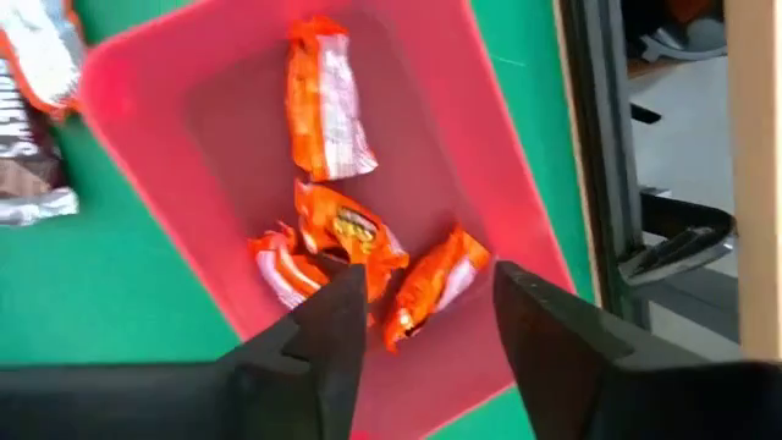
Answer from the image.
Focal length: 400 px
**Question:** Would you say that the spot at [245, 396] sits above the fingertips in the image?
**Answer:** no

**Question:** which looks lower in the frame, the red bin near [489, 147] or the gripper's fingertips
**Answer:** the gripper's fingertips

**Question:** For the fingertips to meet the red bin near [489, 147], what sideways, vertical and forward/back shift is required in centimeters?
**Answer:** right by 3.2 centimeters, up by 2.5 centimeters and forward by 7.4 centimeters

